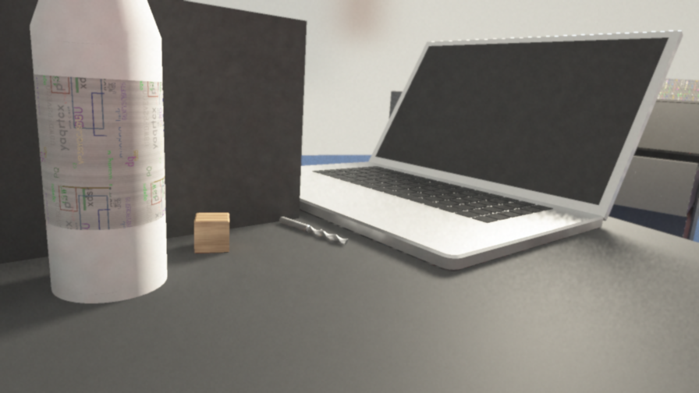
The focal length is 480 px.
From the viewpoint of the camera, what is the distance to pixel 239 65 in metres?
0.367

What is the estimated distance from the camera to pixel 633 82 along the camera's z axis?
499 millimetres

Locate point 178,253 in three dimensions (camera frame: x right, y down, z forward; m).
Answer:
(-0.117, 0.039, 0.329)

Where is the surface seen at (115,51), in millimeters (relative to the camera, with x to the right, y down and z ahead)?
(-112, -70, 229)

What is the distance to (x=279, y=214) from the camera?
420 mm

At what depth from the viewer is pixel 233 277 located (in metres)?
0.295

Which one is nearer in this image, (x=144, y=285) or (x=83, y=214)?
(x=83, y=214)

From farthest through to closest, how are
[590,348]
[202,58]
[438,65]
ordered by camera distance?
[438,65], [202,58], [590,348]

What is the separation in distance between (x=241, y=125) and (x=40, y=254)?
0.163m

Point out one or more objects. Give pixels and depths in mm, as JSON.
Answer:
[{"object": "cube", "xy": [211, 232], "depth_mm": 330}, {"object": "laptop", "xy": [499, 146], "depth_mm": 576}]

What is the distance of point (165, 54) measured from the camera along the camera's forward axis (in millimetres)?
331

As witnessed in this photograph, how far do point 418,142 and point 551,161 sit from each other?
19.5 centimetres

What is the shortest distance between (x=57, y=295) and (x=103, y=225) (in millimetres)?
50

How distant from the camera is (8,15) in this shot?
0.272m

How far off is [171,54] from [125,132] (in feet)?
0.378

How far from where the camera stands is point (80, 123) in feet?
0.755

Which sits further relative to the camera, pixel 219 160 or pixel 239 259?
pixel 219 160

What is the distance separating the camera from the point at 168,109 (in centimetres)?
33.9
